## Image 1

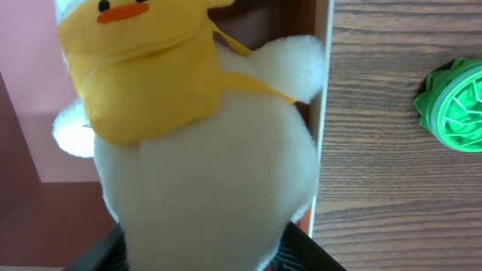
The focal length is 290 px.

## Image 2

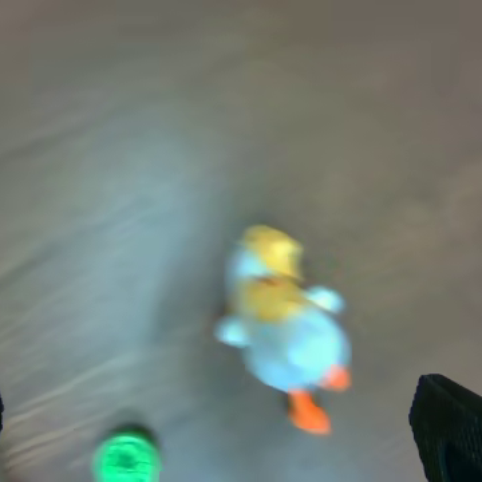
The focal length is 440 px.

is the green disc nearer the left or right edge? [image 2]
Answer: Left.
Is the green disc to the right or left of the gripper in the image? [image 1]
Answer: Right.
